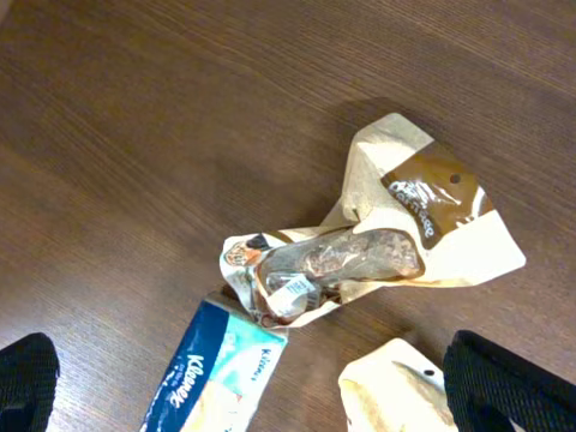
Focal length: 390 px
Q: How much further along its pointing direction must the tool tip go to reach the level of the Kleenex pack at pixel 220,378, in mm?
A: 139
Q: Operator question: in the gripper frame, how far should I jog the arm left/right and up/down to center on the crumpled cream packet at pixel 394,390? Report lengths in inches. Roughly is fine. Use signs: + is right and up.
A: 4, -7
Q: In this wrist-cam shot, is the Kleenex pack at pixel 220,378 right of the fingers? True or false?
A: false
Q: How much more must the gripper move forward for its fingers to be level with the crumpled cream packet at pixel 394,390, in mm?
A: 139
